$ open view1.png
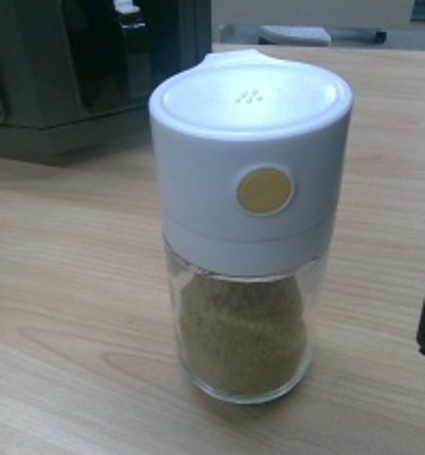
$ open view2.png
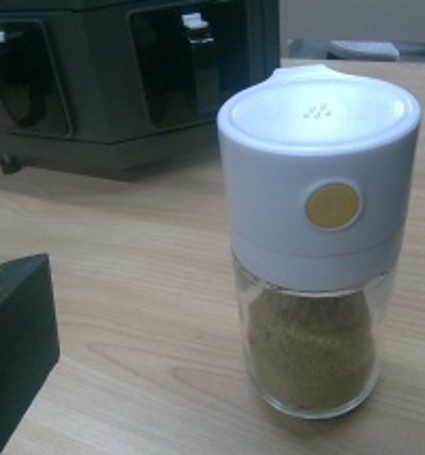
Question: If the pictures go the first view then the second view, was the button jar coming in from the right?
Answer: no

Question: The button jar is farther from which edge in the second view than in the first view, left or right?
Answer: left

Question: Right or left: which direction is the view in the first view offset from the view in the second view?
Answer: right

